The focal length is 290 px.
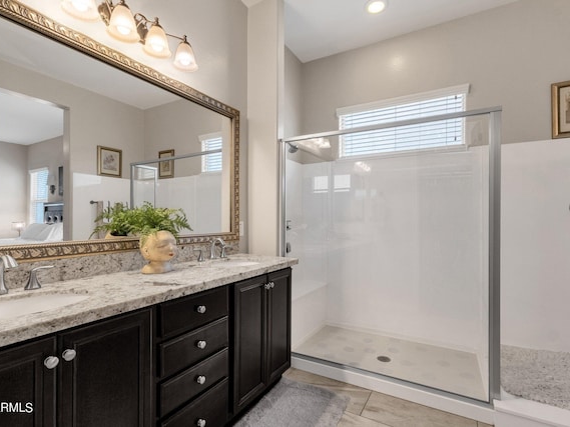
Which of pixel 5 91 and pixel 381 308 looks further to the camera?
pixel 381 308

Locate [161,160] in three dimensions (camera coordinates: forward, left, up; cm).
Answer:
(177, 76, 32)

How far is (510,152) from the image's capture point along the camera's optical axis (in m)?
2.42

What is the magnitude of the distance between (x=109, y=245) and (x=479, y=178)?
2.50m

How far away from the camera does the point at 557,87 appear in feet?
7.59

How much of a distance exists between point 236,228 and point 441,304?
6.12 feet

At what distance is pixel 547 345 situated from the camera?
2306mm

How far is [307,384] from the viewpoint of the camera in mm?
2009

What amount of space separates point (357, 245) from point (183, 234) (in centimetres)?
167

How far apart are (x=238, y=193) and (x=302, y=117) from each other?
1.49 m

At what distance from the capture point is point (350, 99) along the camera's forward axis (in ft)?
10.3

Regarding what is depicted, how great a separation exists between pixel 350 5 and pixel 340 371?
295 cm

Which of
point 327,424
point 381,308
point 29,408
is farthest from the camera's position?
point 381,308

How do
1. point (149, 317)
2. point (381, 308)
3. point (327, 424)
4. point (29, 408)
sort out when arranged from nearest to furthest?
point (29, 408), point (149, 317), point (327, 424), point (381, 308)

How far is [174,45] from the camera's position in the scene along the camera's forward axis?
1851mm

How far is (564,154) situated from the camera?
226cm

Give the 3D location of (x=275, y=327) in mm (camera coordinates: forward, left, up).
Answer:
(1828, 57, -720)

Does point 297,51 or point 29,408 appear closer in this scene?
point 29,408

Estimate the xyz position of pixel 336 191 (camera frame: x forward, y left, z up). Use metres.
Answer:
(2.90, -0.51, 0.22)

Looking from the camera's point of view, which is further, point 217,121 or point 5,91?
point 217,121

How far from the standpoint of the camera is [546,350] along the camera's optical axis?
2296 mm

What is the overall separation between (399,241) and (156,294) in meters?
2.22

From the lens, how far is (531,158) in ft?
7.74
